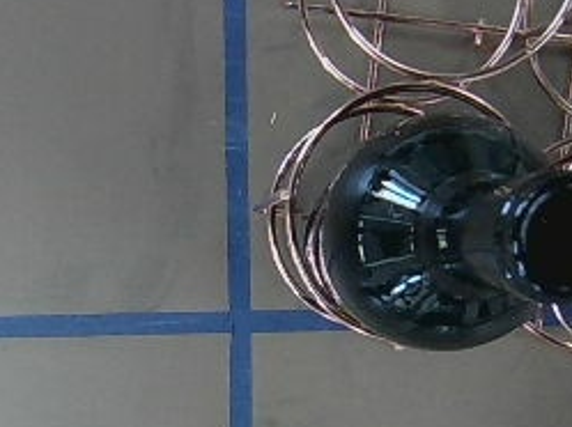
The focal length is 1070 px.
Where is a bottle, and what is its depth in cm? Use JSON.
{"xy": [451, 230], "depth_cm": 27.3}
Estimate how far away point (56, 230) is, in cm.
47.8
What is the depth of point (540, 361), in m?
0.48
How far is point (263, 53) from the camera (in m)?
0.47
